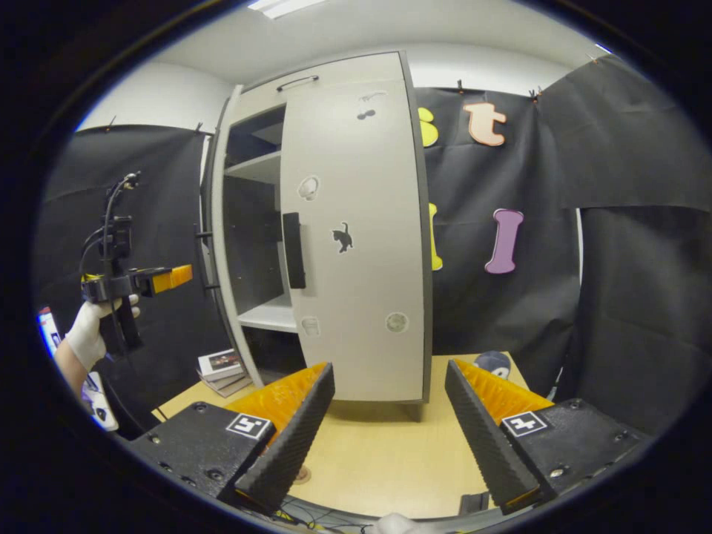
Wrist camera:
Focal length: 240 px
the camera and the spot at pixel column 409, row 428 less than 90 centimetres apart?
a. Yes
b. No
a
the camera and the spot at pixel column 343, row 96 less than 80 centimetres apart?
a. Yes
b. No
a
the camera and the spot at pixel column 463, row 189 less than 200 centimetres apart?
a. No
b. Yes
b
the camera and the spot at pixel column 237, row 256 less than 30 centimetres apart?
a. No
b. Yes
a
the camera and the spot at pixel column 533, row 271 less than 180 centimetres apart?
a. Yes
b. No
a
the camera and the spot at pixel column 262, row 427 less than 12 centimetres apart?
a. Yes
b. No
a
